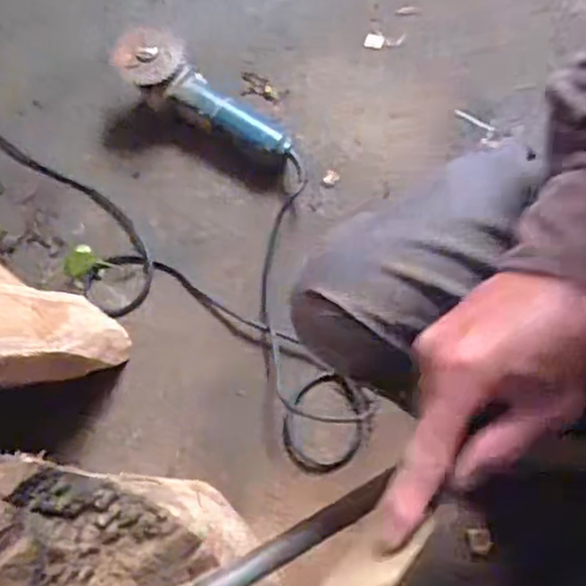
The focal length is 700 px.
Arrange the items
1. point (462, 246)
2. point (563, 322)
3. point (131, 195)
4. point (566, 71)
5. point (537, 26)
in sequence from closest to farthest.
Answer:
1. point (563, 322)
2. point (566, 71)
3. point (462, 246)
4. point (131, 195)
5. point (537, 26)

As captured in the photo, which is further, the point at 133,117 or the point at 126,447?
the point at 133,117

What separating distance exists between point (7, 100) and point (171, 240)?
39.3cm

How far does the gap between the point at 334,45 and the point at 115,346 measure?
555 mm

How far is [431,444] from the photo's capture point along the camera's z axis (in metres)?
0.34

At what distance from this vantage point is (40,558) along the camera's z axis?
1.568 ft

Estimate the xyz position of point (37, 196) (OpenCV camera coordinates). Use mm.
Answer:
(-366, -138, 977)

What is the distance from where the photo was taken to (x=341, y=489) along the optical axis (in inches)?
33.00

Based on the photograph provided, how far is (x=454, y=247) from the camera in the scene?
17.85 inches

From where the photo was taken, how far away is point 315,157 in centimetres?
95.5

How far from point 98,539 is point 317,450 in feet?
1.21

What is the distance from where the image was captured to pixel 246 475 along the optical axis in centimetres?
85.2

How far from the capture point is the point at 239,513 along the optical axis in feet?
2.66

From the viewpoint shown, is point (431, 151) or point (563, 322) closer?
point (563, 322)

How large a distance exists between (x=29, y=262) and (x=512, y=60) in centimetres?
76.3

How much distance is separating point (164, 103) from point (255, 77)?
14.9 centimetres

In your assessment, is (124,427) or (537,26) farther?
(537,26)

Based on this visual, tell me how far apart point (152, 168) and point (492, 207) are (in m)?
0.61

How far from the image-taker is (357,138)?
988mm

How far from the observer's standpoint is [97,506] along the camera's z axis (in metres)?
0.51

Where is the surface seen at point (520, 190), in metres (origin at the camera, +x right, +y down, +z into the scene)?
(0.148, -0.067, 0.469)

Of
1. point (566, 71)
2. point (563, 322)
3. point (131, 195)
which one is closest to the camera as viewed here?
point (563, 322)

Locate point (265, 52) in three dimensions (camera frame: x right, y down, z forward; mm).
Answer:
(-41, -356, 1024)
